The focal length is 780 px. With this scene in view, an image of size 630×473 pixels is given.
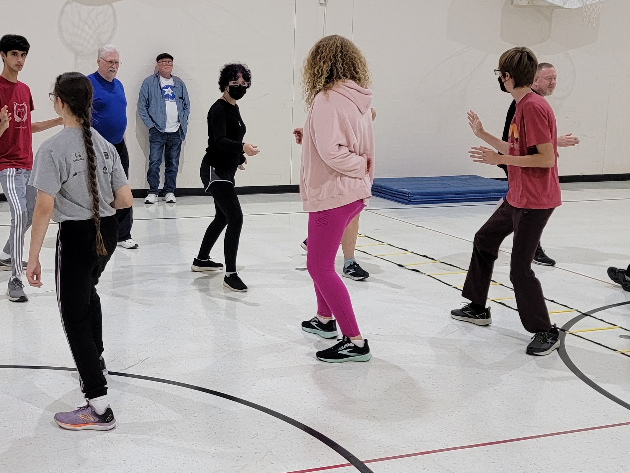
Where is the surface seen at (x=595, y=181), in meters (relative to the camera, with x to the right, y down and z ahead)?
(4.84, -0.95, 13.15)

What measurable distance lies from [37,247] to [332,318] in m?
1.93

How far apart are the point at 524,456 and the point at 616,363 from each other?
4.71ft

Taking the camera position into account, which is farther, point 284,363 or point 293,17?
point 293,17

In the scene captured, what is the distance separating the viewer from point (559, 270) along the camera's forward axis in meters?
6.60

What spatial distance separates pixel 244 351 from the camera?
14.8 feet

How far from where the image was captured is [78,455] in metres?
3.22

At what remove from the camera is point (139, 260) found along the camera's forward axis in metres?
6.68

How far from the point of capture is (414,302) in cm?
560

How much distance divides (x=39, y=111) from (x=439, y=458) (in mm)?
7902

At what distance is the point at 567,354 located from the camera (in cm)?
455

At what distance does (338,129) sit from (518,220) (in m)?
1.26

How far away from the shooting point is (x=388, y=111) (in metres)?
11.5

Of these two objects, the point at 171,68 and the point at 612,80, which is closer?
the point at 171,68

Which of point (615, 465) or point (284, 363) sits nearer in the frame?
point (615, 465)

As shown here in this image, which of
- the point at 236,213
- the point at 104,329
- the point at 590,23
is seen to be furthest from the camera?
the point at 590,23

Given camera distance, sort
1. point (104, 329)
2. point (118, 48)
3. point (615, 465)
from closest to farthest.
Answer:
point (615, 465), point (104, 329), point (118, 48)

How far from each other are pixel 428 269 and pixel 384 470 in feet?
11.9

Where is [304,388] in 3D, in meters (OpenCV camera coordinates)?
(-0.05, 0.78, 3.99)

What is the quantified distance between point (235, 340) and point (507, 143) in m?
2.06

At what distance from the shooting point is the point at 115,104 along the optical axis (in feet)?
21.8

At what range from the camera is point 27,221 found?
18.6 ft

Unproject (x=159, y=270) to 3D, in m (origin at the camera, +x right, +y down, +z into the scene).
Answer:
(-1.26, 0.27, 6.38)
